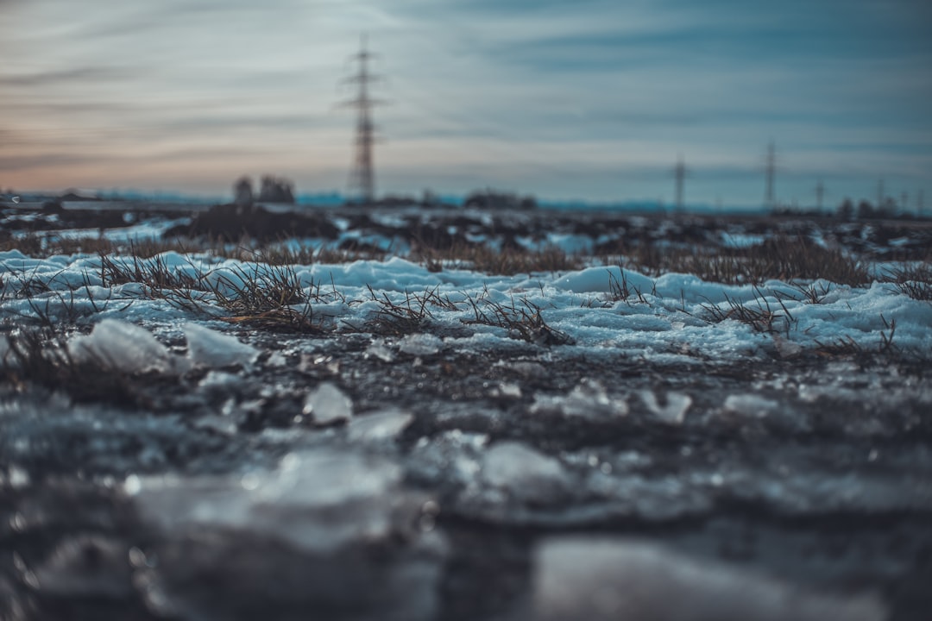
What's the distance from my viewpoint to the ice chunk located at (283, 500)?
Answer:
Close to 0.441 m.
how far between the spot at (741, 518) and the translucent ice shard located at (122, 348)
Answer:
Around 0.550 m.
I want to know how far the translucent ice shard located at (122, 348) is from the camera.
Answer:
About 0.634 m.
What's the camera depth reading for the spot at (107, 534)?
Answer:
Its depth is about 0.432 m.
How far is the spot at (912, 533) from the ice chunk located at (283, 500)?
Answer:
0.410 m or so.
